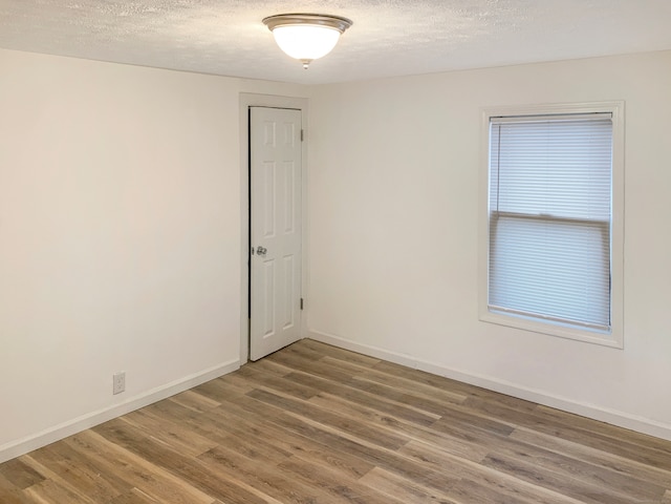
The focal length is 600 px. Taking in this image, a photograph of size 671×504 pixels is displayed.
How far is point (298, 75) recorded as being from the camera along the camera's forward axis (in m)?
4.38

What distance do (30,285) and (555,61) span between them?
11.4 ft

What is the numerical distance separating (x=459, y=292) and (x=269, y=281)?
1.59 metres

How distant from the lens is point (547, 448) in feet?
11.7

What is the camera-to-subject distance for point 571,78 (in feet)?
12.5

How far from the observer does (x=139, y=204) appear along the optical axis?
397 cm

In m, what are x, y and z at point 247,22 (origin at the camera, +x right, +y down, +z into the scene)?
(-0.38, -0.99, 2.60)

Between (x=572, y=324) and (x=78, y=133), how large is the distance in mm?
3364

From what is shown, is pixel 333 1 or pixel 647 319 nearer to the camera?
pixel 333 1

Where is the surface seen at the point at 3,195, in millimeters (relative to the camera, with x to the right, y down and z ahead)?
(-1804, -305, 3270)

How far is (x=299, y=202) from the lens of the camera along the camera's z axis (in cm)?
531

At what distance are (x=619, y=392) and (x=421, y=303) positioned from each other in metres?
1.52

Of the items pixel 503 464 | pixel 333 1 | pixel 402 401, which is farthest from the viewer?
pixel 402 401

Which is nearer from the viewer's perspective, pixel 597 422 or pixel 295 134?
pixel 597 422

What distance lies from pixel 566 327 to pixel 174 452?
2.62m

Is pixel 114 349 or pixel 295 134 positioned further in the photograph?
pixel 295 134

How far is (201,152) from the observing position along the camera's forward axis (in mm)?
4363

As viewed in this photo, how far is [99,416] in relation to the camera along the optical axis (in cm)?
385

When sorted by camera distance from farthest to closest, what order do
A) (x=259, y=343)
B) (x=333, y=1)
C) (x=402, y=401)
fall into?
(x=259, y=343)
(x=402, y=401)
(x=333, y=1)

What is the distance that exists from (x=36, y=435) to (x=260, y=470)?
1362 millimetres

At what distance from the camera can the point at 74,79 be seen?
140 inches

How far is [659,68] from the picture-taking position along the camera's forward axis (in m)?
3.49

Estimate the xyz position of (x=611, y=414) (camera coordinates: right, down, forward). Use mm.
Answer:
(1774, 1040, 3861)
